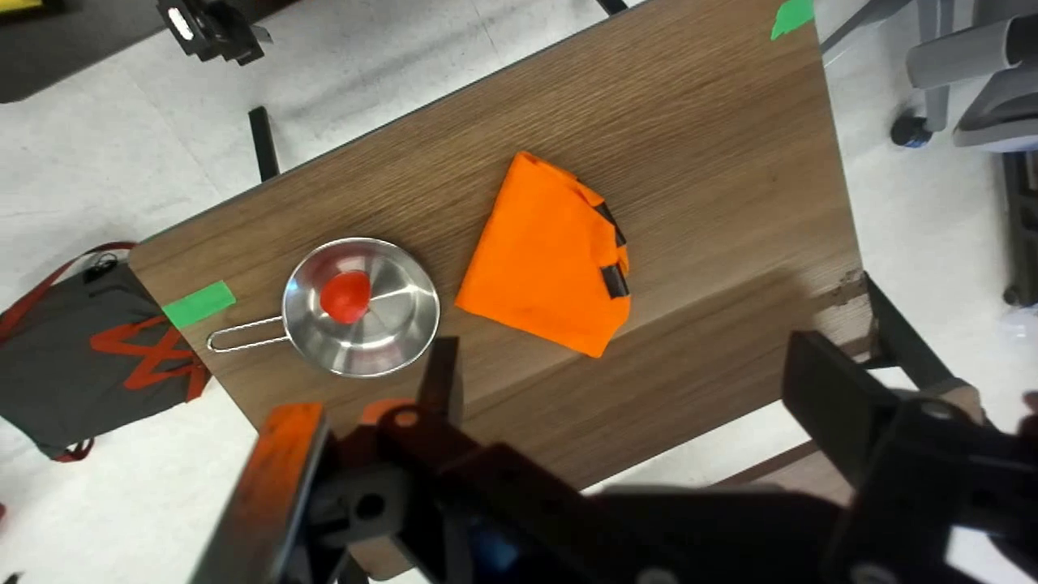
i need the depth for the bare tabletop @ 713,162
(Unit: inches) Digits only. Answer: 22.1
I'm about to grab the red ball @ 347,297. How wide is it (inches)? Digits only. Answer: 1.7
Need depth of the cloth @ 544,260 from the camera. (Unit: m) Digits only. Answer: 0.564
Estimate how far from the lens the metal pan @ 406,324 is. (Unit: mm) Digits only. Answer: 571
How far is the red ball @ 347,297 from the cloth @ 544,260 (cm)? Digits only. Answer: 18.2
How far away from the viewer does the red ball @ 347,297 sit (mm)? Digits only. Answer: 518
